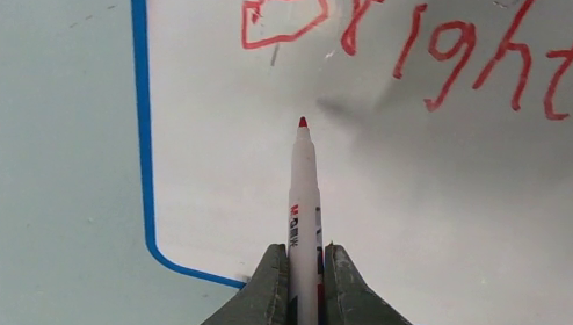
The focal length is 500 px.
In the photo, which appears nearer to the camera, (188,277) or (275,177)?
(275,177)

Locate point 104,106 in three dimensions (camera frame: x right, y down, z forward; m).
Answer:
(-0.109, -0.033, 0.309)

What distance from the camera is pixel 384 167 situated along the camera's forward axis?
20.1 centimetres

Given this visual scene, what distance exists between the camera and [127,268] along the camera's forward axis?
0.954 ft

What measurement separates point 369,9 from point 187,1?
0.06 meters

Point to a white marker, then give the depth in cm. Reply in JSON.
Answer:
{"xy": [305, 185], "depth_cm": 15.1}

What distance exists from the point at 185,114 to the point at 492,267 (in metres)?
0.15

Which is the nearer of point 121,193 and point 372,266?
point 372,266

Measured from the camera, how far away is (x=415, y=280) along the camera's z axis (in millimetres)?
238

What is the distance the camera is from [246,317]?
88 millimetres

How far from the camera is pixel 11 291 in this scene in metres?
0.29

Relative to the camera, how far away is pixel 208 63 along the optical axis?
0.19 meters

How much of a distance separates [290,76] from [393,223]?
3.21 inches

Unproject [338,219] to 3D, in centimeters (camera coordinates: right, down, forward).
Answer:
(2.3, 2.6, 22.3)

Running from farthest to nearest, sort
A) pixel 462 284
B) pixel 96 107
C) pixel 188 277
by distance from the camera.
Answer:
1. pixel 96 107
2. pixel 188 277
3. pixel 462 284

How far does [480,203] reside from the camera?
0.20 m

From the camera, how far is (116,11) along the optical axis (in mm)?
320

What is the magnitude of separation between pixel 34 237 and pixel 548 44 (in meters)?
0.28
